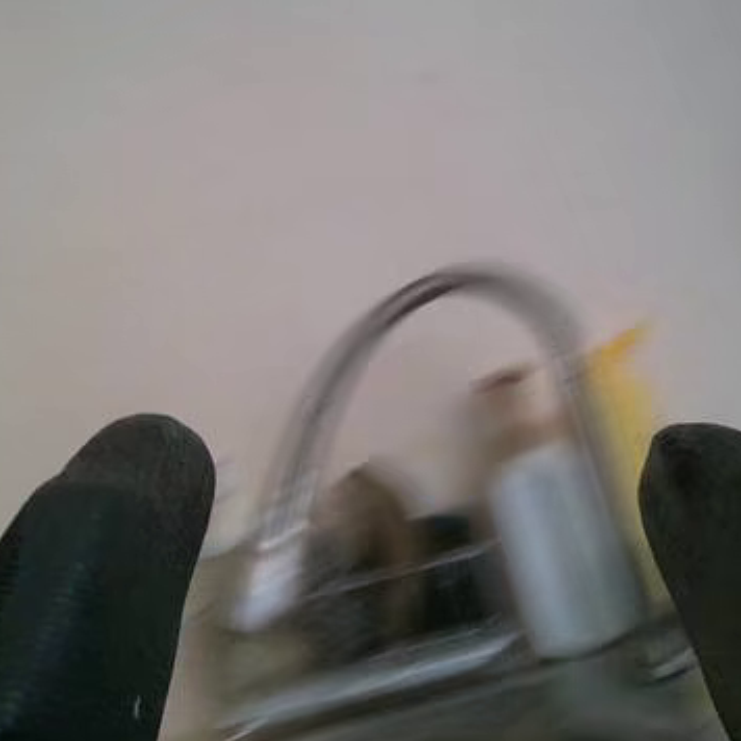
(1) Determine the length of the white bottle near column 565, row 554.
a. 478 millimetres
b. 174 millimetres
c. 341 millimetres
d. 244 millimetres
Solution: b
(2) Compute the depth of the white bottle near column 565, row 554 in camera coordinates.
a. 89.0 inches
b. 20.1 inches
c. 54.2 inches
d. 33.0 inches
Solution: b
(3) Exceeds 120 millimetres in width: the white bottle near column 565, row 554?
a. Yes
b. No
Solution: b
